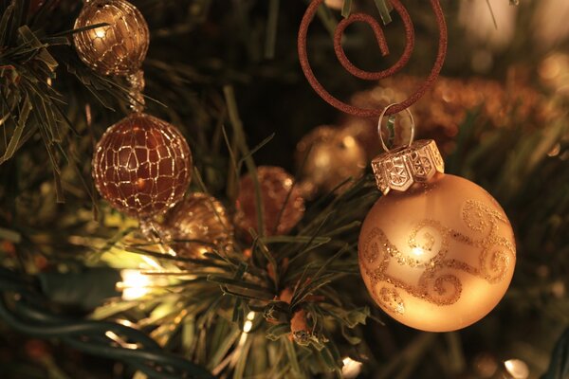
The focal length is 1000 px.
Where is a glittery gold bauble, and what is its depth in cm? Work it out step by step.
Position in the image: (434, 244)
Edge pixels: (402, 152), (463, 326)
Size in the image = sqrt((463 - 402)**2 + (326 - 152)**2) = 184 px
True size ~ 4.7 cm
Distance = focal length * true size / size in the image = 1000 * 4.7 / 184 = 25.5 cm
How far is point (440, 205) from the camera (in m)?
0.255
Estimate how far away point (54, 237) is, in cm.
33.3
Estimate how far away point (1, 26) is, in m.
0.256
